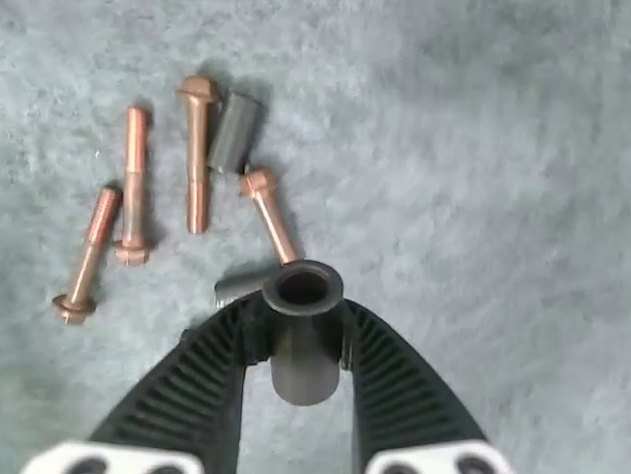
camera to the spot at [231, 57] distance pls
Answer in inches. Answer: 8 inches
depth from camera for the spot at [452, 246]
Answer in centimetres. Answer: 23 centimetres
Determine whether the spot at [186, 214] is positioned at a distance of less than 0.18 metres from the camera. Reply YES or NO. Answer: NO
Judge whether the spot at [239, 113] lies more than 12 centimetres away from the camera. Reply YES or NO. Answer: YES
